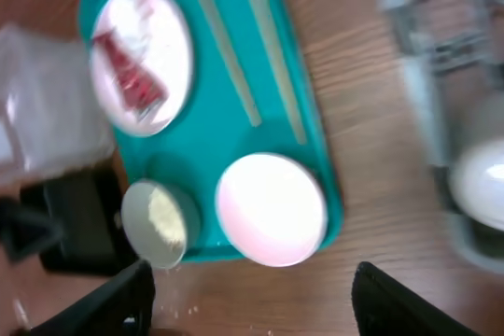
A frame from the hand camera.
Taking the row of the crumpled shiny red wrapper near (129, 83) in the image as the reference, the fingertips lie below it.
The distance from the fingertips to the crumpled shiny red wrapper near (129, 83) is 38.4 centimeters.
